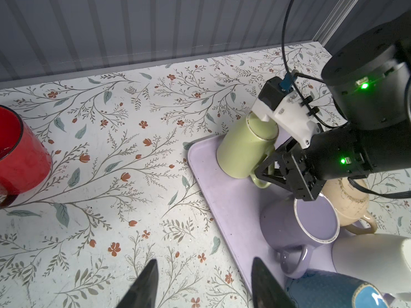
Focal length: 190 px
- How far is the pale green mug at (243, 148) beyond where the jaws currently end, along the gripper axis?
- Approximately 0.215 m.
- Does the pale green mug at (243, 148) appear on the left or right relative to the tool tip?
- Right.
- The gripper tips — how far from the lavender tray at (226, 197)?
- Approximately 0.250 m.
